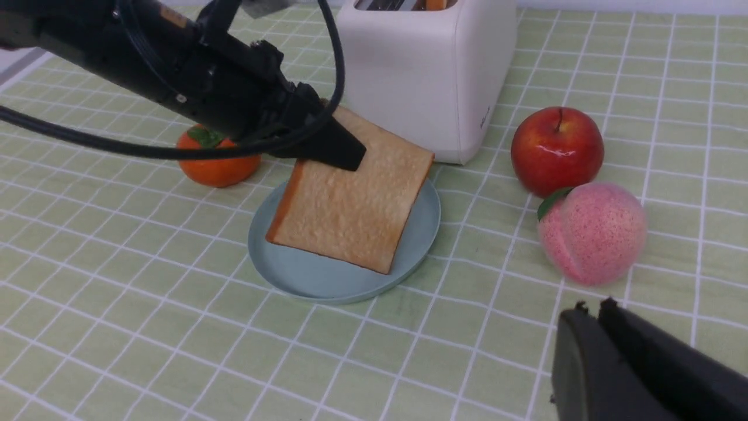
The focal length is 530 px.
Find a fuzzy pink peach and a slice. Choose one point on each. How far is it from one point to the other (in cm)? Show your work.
Fuzzy pink peach: at (593, 224), depth ≈ 39.5 cm
Slice: at (343, 208), depth ≈ 43.2 cm
Gap in the image plane ≈ 18.9 cm
Depth gap = 43.2 − 39.5 = 3.7 cm
Total distance = √(gap in the image plane² + depth gap²) = √(18.9² + 3.7²) = 19.3 cm
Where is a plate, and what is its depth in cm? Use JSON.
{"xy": [320, 279], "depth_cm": 48.8}
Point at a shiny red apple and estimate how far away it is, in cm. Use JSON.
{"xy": [557, 142], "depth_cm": 46.2}
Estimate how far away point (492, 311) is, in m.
0.436
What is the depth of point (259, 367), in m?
0.440
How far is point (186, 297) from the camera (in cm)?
50.7
